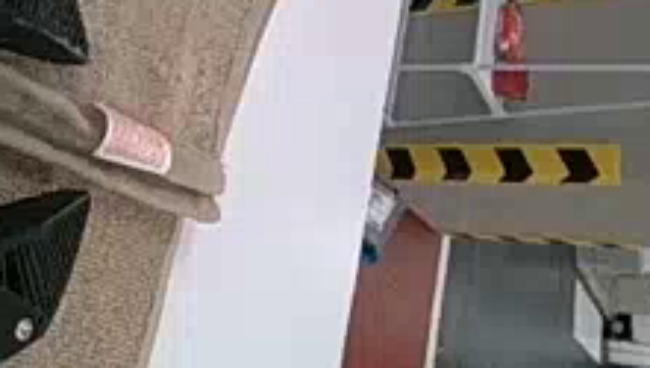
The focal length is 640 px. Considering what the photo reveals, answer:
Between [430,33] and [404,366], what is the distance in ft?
4.287

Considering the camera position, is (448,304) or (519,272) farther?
(519,272)

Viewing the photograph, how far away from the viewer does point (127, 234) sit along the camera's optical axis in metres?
0.234

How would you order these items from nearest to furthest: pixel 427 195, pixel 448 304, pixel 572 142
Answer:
pixel 572 142 < pixel 427 195 < pixel 448 304

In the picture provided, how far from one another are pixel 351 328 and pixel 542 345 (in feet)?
10.543

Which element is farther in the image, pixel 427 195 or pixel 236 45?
pixel 427 195

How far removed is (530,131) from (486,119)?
13.7 cm

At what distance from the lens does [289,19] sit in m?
0.332

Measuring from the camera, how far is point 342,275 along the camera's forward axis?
0.385m

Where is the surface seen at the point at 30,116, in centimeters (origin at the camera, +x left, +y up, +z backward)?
(8.7, 2.0, -18.5)

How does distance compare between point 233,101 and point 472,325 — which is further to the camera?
point 472,325

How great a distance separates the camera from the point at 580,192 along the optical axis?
2048mm

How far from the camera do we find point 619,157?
1.841 meters

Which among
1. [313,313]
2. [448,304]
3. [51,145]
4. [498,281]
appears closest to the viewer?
[51,145]

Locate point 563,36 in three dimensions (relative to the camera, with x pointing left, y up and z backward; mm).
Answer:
(-767, 475, -2036)

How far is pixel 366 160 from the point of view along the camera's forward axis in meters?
0.406

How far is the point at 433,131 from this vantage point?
6.971 ft

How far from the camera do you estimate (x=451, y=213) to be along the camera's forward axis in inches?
99.17

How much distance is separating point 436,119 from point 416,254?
2.510 feet

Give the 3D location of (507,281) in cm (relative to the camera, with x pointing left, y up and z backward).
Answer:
(-112.5, -59.3, -404.5)

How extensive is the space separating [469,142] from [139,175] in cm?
191.2

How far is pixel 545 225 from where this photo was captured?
94.98 inches

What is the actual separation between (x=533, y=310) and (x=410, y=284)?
2380 mm
